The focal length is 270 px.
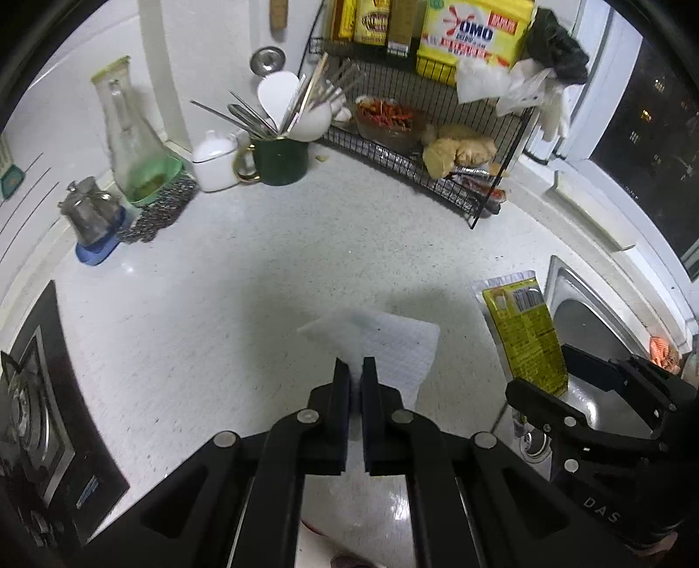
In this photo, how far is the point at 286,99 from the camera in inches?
12.04

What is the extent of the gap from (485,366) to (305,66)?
0.480m

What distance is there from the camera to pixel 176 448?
7.11 inches

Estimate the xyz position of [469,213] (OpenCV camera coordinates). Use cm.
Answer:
(16.6, -11.0, 33.6)

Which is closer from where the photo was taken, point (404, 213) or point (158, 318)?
point (158, 318)

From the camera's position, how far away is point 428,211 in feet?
1.161

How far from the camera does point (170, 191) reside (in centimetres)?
30.5

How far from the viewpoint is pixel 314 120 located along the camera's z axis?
0.257m

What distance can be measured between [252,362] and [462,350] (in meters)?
0.207

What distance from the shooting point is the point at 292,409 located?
0.215m

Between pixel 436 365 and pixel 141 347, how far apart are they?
1.033ft

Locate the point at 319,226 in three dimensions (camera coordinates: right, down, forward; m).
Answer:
(-0.038, -0.081, 0.323)

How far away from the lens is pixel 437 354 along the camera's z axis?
249 mm

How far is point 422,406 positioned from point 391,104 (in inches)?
16.91

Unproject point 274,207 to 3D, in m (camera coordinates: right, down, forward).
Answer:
(-0.101, -0.113, 0.337)

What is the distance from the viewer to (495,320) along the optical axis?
128 mm

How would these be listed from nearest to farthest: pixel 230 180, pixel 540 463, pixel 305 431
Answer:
pixel 305 431 → pixel 540 463 → pixel 230 180

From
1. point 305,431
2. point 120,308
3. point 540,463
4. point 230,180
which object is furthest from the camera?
point 230,180

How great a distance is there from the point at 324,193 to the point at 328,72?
212mm

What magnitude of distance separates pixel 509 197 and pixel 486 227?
11.3 cm

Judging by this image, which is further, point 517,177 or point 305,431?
point 517,177

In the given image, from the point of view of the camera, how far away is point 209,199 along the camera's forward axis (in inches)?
13.52

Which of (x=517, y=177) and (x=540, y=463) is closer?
(x=540, y=463)
